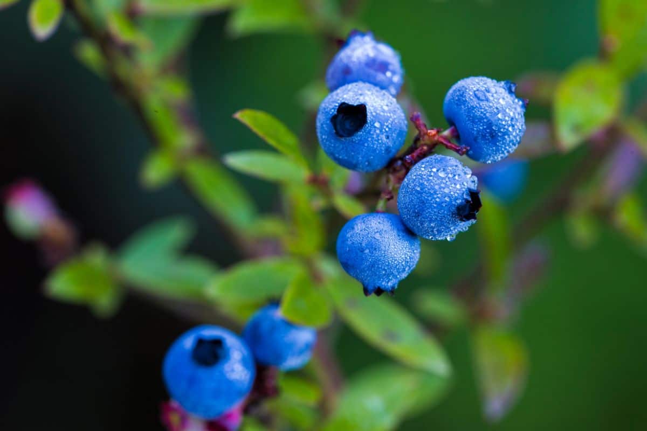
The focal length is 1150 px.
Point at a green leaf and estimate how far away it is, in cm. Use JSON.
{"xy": [388, 327], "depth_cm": 13.7}
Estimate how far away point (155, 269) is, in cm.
17.2
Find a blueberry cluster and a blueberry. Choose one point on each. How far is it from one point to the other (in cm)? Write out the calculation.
Blueberry cluster: pixel (429, 179), depth ≈ 10.3 cm
Blueberry: pixel (208, 371), depth ≈ 11.5 cm
Gap in the image plane ≈ 2.8 cm
Depth gap = 11.5 - 10.3 = 1.2 cm
Distance = sqrt(gap in the image plane^2 + depth gap^2) = sqrt(2.8^2 + 1.2^2) = 3.0 cm
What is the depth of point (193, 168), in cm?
16.7
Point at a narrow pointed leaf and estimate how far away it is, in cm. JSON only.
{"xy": [266, 166], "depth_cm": 12.8}
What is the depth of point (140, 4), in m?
0.148
